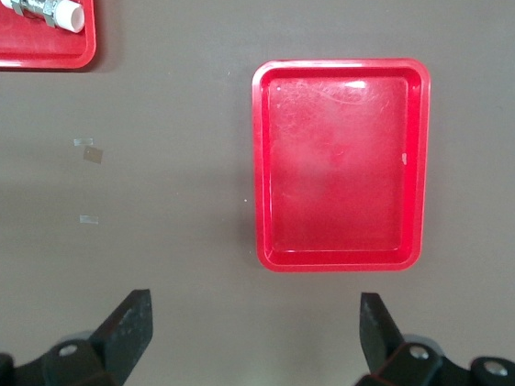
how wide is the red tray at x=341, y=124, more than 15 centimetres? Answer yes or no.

yes

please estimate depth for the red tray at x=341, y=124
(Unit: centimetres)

56.1 centimetres

